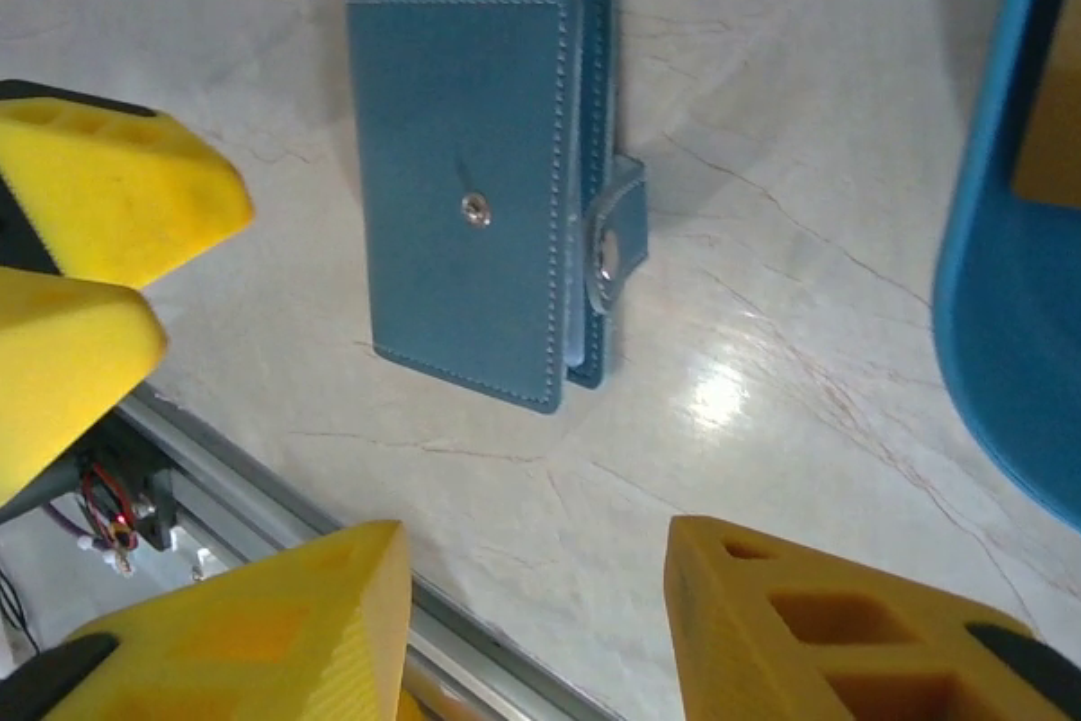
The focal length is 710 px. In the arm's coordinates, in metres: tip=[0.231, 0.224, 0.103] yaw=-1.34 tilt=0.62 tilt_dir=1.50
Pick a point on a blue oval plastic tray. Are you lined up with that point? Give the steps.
Blue oval plastic tray: pixel (1022, 275)
Spot straight below the gripper: (756, 344)
Offset right in the image ≈ 0.048 m
Offset up in the image ≈ 0.026 m
Image right, in the arm's axes = (cos(yaw), sin(yaw)) = (cos(-1.34), sin(-1.34)) = (0.229, -0.973)
Image up, in the arm's axes = (-sin(yaw), cos(yaw)) = (0.973, 0.229)
Move = offset right · image right + offset up · image up = 0.048 · (0.229, -0.973) + 0.026 · (0.973, 0.229) = (0.036, -0.041) m
Goal = tip + move = (0.231, 0.224) + (0.036, -0.041) = (0.267, 0.183) m
Length of the move = √(0.036² + (-0.041)²) = 0.055 m
Lined up (within 0.02 m)? 0.055 ≥ 0.02, so no
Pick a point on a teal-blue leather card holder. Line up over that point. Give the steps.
Teal-blue leather card holder: pixel (506, 216)
Spot straight below the gripper: (756, 344)
Offset right in the image ≈ -0.058 m
Offset up in the image ≈ 0.028 m
Image right, in the arm's axes = (cos(yaw), sin(yaw)) = (cos(-1.34), sin(-1.34)) = (0.229, -0.973)
Image up, in the arm's axes = (-sin(yaw), cos(yaw)) = (0.973, 0.229)
Move = offset right · image right + offset up · image up = -0.058 · (0.229, -0.973) + 0.028 · (0.973, 0.229) = (0.014, 0.063) m
Goal = tip + move = (0.231, 0.224) + (0.014, 0.063) = (0.245, 0.287) m
Length of the move = √(0.014² + 0.063²) = 0.065 m
Lined up already (within 0.02 m)? 0.065 ≥ 0.02, so no
